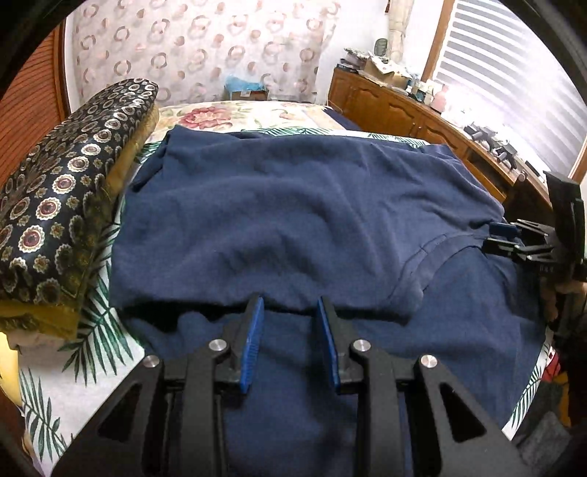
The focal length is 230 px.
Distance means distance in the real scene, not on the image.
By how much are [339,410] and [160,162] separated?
238 mm

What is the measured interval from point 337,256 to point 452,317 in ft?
0.36

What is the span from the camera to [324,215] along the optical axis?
0.16 m

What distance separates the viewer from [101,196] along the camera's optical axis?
11.6cm

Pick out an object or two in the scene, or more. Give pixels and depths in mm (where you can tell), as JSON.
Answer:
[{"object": "floral bedsheet", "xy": [250, 114], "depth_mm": 1023}, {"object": "dark patterned cushion", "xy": [62, 206]}, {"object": "navy blue shirt", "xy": [294, 206], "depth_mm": 162}, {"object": "wooden cabinet", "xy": [396, 106], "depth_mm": 1277}]

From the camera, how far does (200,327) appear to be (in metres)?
0.11

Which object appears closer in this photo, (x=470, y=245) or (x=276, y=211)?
(x=276, y=211)

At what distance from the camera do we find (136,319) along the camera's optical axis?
0.338 ft

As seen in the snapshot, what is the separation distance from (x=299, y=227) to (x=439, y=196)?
0.21 metres

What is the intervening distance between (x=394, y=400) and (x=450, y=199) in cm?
28.5

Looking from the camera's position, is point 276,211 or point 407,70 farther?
point 407,70

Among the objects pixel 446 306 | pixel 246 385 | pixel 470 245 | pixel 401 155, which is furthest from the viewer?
pixel 401 155

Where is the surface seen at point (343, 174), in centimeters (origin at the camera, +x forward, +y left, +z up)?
(20.4, -5.0, 6.6)

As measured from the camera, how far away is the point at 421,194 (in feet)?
0.75

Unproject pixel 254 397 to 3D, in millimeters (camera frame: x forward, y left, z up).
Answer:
(94, 19, -77)

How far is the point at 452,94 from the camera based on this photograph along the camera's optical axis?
104.4cm

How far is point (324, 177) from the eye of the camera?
0.19m

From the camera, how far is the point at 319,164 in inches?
8.01
